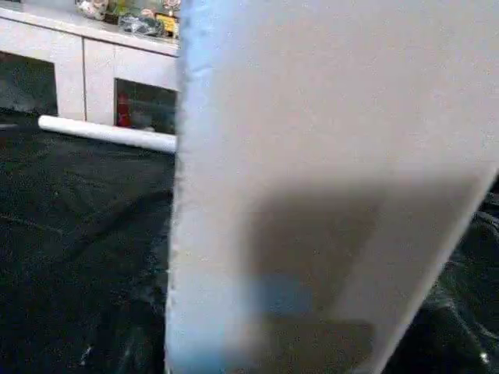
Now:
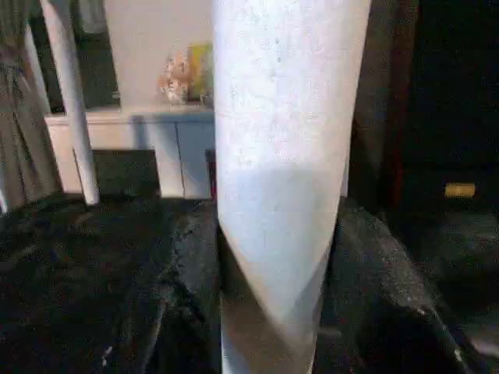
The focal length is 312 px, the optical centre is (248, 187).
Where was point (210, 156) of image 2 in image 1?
[120, 84]
